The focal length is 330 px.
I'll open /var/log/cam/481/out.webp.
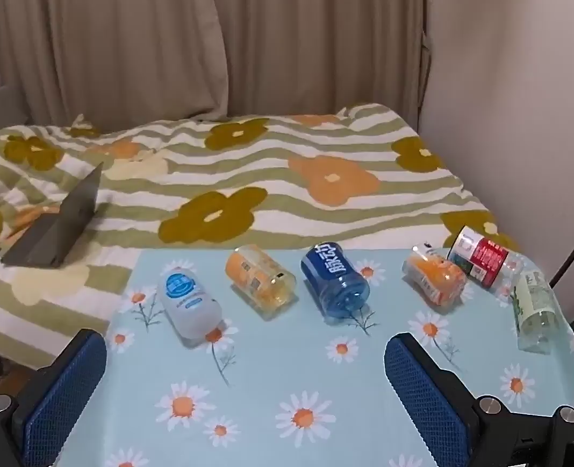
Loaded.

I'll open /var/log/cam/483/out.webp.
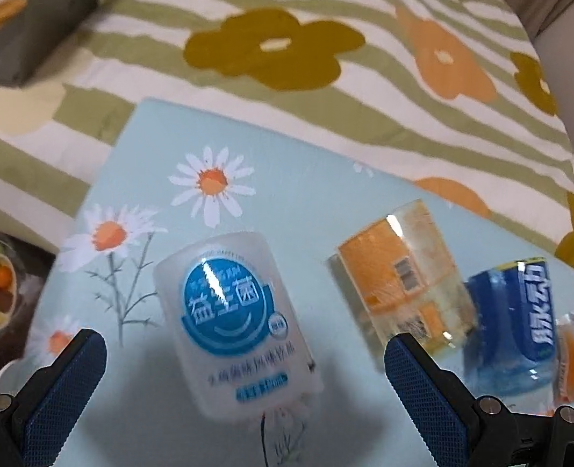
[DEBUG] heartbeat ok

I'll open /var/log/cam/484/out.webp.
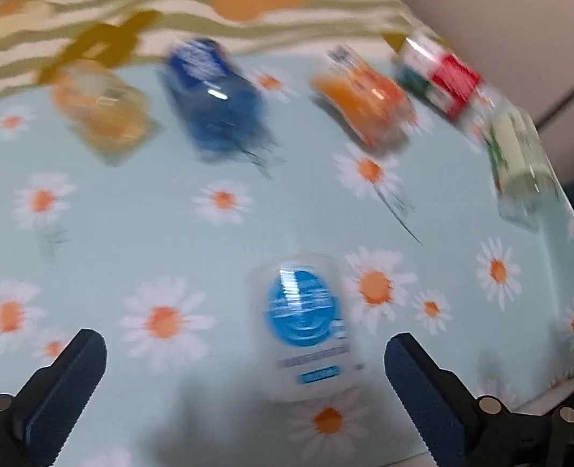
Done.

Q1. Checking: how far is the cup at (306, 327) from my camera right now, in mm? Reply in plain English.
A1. The z-distance from the camera to the cup at (306, 327) is 165 mm.

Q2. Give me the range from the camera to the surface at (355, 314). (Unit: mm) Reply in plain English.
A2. Measured from the camera, the surface at (355, 314) is 232 mm away.

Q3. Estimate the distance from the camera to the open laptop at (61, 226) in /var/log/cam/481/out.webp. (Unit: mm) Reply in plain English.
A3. Along the camera's viewing axis, the open laptop at (61, 226) in /var/log/cam/481/out.webp is 680 mm out.

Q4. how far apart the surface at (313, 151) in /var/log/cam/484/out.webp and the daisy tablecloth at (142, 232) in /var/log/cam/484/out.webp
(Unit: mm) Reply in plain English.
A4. distance from the surface at (313, 151) in /var/log/cam/484/out.webp to the daisy tablecloth at (142, 232) in /var/log/cam/484/out.webp is roughly 158 mm

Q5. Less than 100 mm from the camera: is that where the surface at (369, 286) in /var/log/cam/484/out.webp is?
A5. No

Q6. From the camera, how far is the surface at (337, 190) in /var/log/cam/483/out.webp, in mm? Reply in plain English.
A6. The camera sees the surface at (337, 190) in /var/log/cam/483/out.webp at a depth of 226 mm.

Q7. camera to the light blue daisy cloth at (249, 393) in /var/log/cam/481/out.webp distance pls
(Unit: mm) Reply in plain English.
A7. The light blue daisy cloth at (249, 393) in /var/log/cam/481/out.webp lies at roughly 340 mm from the camera.

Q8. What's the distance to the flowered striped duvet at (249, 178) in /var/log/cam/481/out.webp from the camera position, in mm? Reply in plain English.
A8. The depth of the flowered striped duvet at (249, 178) in /var/log/cam/481/out.webp is 1001 mm.

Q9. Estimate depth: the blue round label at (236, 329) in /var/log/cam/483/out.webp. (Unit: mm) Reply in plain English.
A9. The blue round label at (236, 329) in /var/log/cam/483/out.webp lies at roughly 124 mm from the camera.

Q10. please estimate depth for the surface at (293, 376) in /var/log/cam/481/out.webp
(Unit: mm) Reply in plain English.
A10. The camera sees the surface at (293, 376) in /var/log/cam/481/out.webp at a depth of 359 mm.

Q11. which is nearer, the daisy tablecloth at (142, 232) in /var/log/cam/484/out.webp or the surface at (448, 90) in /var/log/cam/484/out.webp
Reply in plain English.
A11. Out of the daisy tablecloth at (142, 232) in /var/log/cam/484/out.webp and the surface at (448, 90) in /var/log/cam/484/out.webp, closest to the camera is the daisy tablecloth at (142, 232) in /var/log/cam/484/out.webp.

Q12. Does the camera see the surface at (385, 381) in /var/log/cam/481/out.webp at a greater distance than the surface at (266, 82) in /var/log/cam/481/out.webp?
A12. No

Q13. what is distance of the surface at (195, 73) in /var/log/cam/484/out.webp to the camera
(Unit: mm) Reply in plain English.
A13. In camera coordinates, the surface at (195, 73) in /var/log/cam/484/out.webp has a depth of 226 mm.

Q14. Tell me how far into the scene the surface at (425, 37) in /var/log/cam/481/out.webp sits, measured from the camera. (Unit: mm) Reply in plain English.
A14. The range from the camera to the surface at (425, 37) in /var/log/cam/481/out.webp is 1277 mm.

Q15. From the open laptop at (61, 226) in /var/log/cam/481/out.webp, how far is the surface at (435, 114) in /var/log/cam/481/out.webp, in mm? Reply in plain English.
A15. The distance from the open laptop at (61, 226) in /var/log/cam/481/out.webp to the surface at (435, 114) in /var/log/cam/481/out.webp is 1544 mm.

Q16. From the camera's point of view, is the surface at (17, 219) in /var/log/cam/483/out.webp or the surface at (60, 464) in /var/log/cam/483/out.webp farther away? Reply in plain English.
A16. Of the surface at (60, 464) in /var/log/cam/483/out.webp and the surface at (17, 219) in /var/log/cam/483/out.webp, the more remote from the camera is the surface at (17, 219) in /var/log/cam/483/out.webp.

